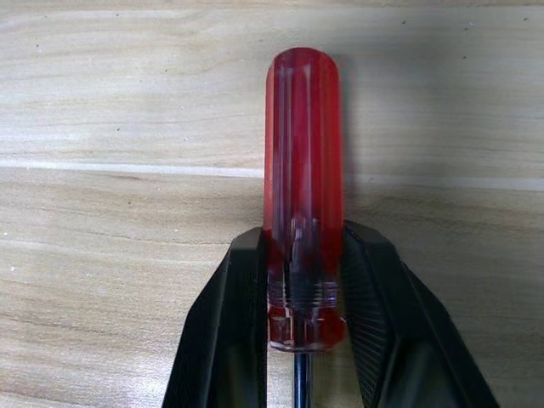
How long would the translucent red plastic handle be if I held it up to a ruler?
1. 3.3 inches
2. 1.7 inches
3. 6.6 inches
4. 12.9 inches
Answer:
1
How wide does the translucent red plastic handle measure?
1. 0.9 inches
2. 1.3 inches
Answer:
1
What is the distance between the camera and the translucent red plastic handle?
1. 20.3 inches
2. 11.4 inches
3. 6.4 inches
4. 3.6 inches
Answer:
4
